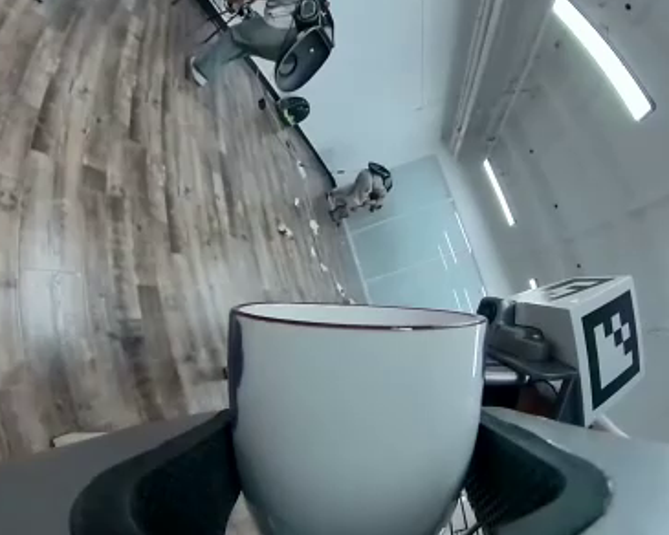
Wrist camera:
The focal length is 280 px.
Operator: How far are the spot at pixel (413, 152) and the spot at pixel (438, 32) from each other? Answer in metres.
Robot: about 2.75 m
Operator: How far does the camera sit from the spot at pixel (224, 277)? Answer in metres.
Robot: about 1.41 m
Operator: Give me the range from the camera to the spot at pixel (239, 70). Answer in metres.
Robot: about 2.53 m
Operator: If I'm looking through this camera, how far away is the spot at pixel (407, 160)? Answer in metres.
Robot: about 5.67 m
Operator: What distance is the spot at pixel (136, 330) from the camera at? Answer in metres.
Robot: about 0.81 m
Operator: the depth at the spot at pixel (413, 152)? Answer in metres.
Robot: about 5.47 m
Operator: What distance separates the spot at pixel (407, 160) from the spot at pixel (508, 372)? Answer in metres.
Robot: about 6.23 m
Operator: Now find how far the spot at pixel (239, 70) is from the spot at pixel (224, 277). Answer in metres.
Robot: about 2.45 m
